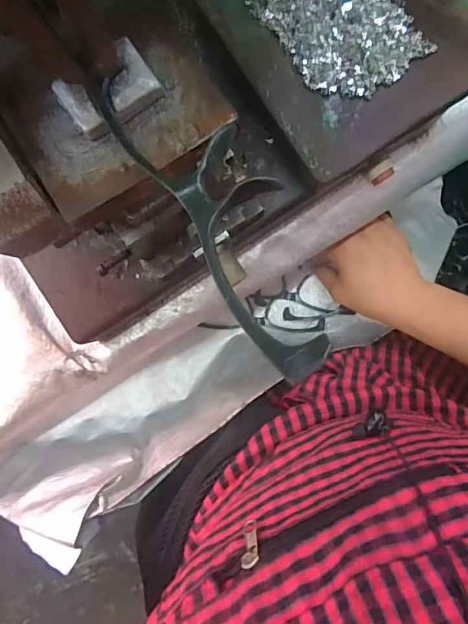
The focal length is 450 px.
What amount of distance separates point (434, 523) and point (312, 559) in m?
0.062

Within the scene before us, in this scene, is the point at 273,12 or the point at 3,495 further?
the point at 3,495

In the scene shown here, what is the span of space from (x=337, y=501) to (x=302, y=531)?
26 millimetres

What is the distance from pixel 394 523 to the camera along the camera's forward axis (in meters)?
0.222

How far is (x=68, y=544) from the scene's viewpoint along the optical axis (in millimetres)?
378

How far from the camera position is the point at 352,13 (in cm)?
28.9

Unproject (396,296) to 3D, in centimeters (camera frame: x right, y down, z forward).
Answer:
(14.8, -1.5, 39.9)

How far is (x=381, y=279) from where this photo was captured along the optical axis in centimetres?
40.4

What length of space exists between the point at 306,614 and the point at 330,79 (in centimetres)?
31.1

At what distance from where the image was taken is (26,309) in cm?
37.7

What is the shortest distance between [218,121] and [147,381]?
36.9 cm

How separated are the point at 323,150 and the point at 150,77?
0.485 feet

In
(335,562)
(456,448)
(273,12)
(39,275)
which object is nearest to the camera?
(335,562)

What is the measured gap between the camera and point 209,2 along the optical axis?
11.43 inches

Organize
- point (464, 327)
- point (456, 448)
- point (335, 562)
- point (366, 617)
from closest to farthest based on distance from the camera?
point (366, 617) → point (335, 562) → point (456, 448) → point (464, 327)

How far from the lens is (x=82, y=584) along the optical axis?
1.291 meters

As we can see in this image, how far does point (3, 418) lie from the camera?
0.383 m

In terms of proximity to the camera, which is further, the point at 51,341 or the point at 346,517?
the point at 51,341

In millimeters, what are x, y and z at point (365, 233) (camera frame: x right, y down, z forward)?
(128, -77, 424)

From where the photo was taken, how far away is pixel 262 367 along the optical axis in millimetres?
471

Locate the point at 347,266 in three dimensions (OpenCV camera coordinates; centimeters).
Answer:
(10.9, -4.4, 42.0)

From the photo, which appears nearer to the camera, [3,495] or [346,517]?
[346,517]

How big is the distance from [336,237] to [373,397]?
140 mm
